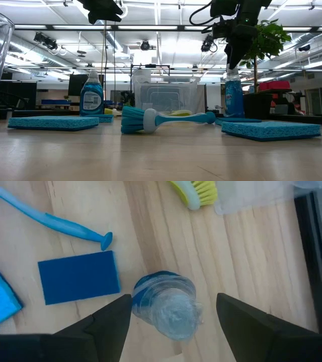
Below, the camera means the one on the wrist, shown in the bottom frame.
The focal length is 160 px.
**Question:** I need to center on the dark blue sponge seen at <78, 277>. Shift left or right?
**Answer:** From what I can see, left.

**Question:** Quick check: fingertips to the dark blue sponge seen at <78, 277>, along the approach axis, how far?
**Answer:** Looks like 119mm.

